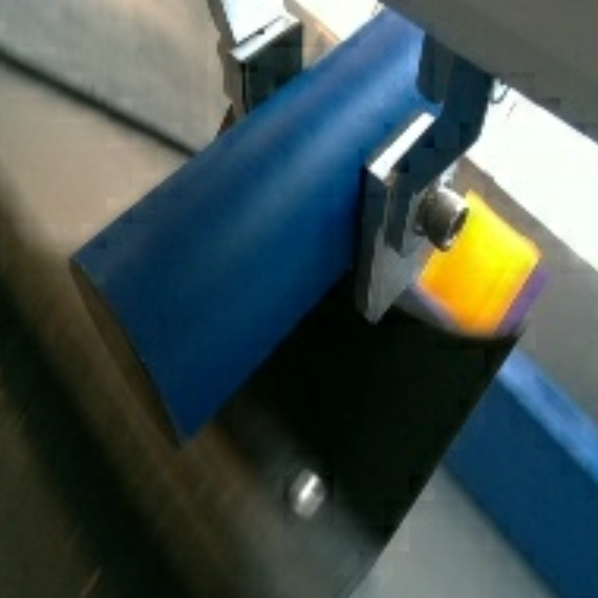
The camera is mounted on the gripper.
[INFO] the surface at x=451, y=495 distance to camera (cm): 25.0
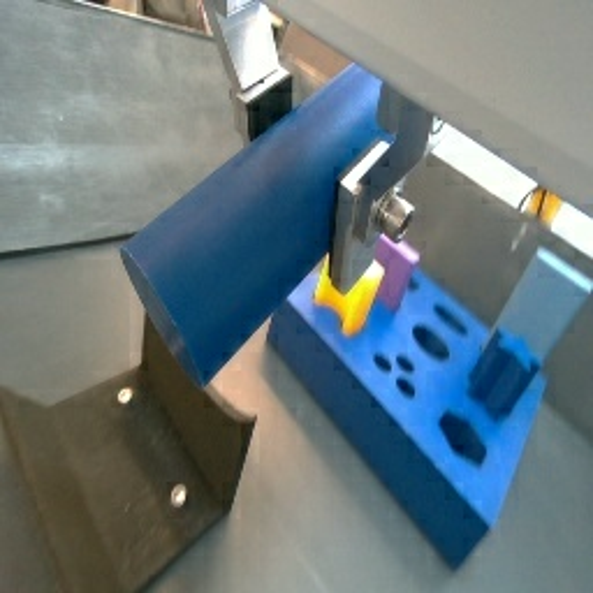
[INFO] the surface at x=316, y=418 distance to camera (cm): 33.8
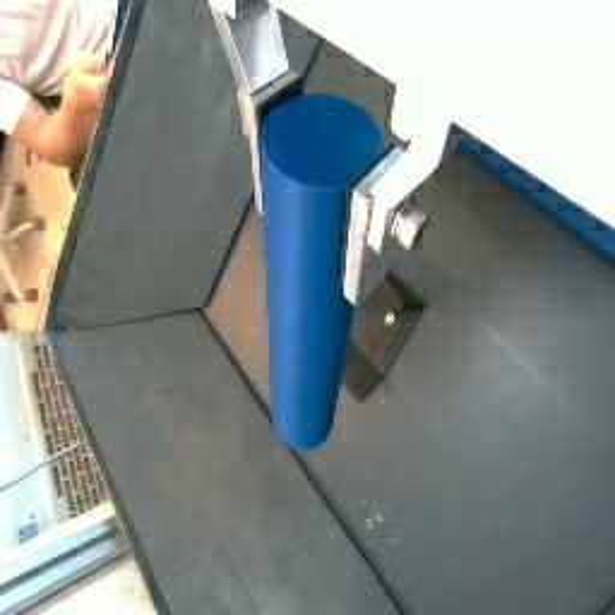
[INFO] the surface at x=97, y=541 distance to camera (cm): 49.8
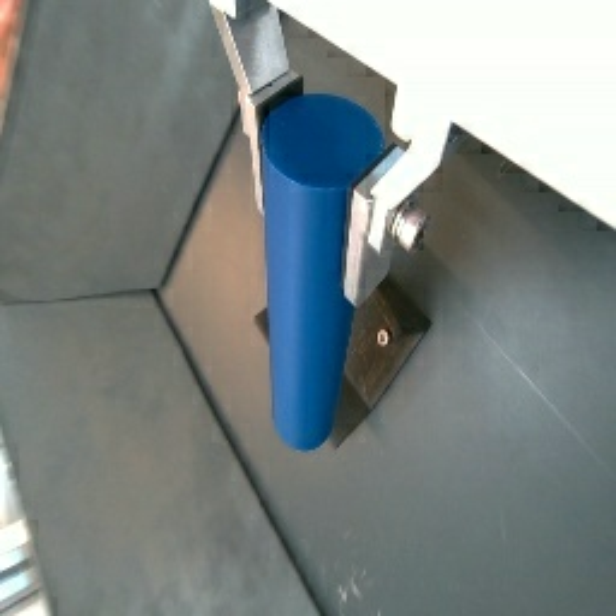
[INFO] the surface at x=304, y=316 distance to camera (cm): 15.3
